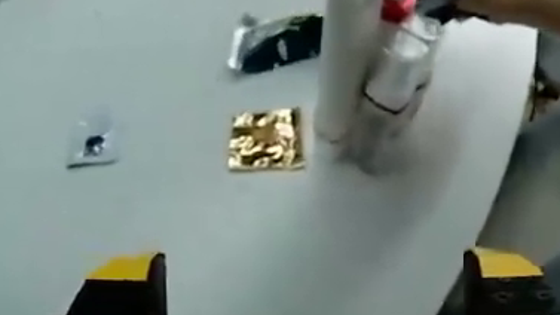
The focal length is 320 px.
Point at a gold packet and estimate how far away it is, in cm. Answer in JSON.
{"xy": [268, 138], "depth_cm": 27.6}
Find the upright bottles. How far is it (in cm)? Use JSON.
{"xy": [375, 60], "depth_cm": 18.8}
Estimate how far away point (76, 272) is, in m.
0.181
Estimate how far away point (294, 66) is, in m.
0.341
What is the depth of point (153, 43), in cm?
36.6
